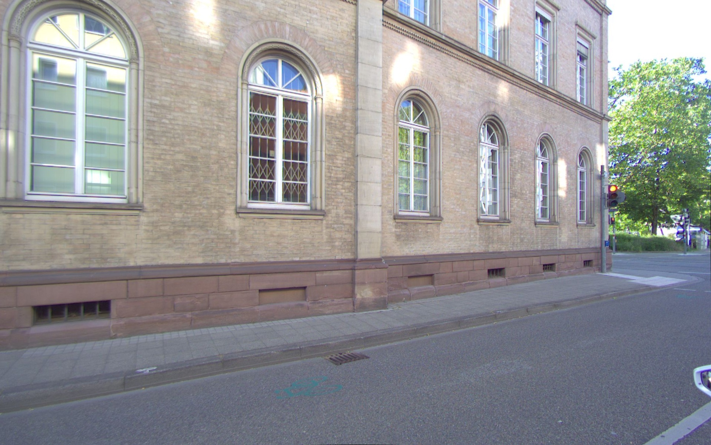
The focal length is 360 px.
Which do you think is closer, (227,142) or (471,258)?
(227,142)

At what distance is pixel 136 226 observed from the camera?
17.4ft

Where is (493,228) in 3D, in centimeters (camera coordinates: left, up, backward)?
(-380, -8, -1022)

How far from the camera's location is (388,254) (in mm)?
7748

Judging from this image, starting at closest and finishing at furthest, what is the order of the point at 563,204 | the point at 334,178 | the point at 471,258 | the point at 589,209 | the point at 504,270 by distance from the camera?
the point at 334,178, the point at 471,258, the point at 504,270, the point at 563,204, the point at 589,209

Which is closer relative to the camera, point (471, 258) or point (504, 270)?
point (471, 258)

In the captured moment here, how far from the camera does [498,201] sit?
10.6 m

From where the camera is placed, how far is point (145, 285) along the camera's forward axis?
17.3 ft

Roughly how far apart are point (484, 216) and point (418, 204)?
2.19m

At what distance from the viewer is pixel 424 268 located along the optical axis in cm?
834

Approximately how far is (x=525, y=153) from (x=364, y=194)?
22.3 ft

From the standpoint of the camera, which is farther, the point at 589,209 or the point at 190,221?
the point at 589,209

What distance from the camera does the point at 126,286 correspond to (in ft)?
16.9

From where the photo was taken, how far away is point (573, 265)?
42.9ft

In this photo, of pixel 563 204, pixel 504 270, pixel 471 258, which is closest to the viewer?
pixel 471 258

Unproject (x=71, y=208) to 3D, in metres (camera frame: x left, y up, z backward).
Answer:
(3.87, 0.21, -4.93)

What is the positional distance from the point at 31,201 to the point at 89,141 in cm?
127

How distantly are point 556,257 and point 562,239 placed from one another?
2.93 ft

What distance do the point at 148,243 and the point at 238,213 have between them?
1343 mm

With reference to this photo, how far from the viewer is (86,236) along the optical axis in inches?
197

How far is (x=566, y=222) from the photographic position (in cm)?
1296

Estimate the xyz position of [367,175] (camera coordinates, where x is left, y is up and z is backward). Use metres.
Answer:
(-0.18, 0.91, -7.04)

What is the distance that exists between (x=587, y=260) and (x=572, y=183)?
3.05 meters
